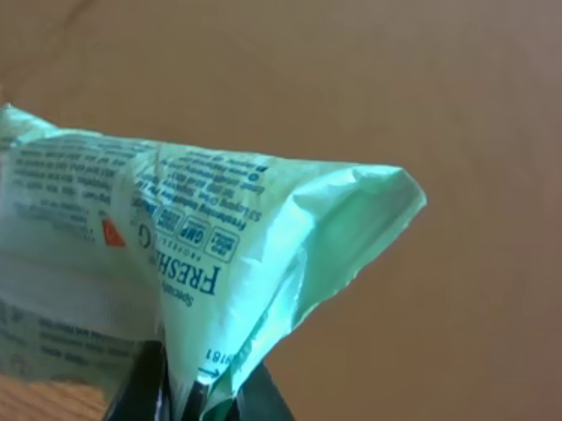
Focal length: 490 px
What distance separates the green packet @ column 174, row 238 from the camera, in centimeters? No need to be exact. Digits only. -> 8
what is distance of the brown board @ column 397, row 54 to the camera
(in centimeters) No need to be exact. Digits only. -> 29
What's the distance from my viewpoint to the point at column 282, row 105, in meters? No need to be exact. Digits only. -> 0.30
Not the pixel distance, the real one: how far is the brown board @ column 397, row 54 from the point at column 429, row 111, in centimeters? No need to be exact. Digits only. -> 5
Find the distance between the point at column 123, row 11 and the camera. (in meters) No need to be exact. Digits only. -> 0.25
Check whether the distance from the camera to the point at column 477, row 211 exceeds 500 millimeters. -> No
